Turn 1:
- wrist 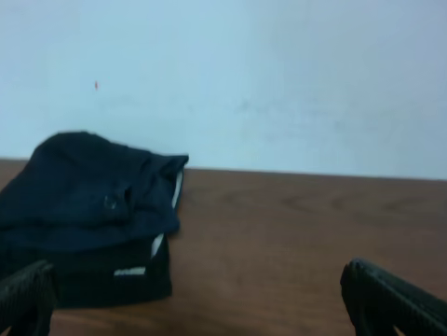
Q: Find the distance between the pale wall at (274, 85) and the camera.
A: 22.0 inches.
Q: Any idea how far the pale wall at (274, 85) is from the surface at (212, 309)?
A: 15.3 inches.
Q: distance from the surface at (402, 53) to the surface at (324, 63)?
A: 5.3 inches.
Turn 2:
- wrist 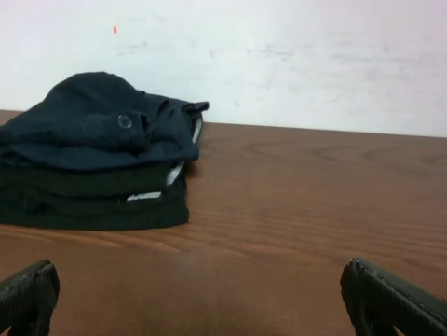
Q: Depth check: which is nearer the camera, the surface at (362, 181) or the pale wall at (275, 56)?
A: The surface at (362, 181).
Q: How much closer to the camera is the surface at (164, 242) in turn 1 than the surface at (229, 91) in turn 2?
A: 6.5 inches.
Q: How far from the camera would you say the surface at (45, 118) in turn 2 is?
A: 14.9 inches.
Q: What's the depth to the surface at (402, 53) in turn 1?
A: 21.4 inches.
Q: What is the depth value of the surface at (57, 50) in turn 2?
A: 21.5 inches.
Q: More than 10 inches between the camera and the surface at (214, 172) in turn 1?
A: Yep.
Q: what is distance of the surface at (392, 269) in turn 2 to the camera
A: 12.7 inches.
